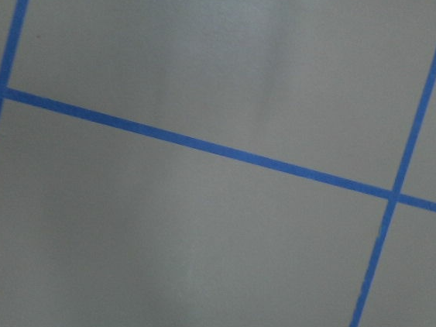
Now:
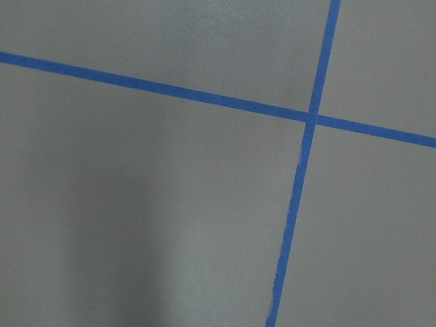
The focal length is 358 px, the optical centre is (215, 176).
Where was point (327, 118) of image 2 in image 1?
[408, 196]
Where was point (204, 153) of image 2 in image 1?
[293, 222]
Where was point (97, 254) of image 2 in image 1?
[184, 314]
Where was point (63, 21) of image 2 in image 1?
[170, 87]
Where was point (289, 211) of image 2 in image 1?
[364, 279]
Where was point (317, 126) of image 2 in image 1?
[398, 204]
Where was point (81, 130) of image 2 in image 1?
[179, 195]
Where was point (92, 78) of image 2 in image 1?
[194, 146]
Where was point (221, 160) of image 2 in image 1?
[308, 230]
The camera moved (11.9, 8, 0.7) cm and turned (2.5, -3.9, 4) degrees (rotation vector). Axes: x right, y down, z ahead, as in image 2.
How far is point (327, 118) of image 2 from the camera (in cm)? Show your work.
Same point in image 1: (408, 196)
Lens distortion: small
Corrected for the turn = (408, 196) rotated by (-2.5, 3.9, -4) degrees = (443, 198)
Disparity in x = 443 − 327 = 116 px
Pixels from centre = 443 − 215 = 228 px
Depth = (focal length × move right − pixels from centre × move ahead) ÷ disparity = (358 × 11.9 − 228 × 0.7) ÷ 116 = (4260.2 − 159.6) ÷ 116 = 4100.6 ÷ 116 = 35.4 cm
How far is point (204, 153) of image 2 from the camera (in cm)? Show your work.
Same point in image 1: (293, 222)
Lens distortion: small
Corrected for the turn = (293, 222) rotated by (-2.5, 3.9, -4) degrees = (323, 232)
Disparity in x = 323 − 204 = 119 px
Pixels from centre = 323 − 215 = 108 px
Depth = (focal length × move right − pixels from centre × move ahead) ÷ disparity = (358 × 11.9 − 108 × 0.7) ÷ 119 = (4260.2 − 75.6) ÷ 119 = 4184.6 ÷ 119 = 35.2 cm
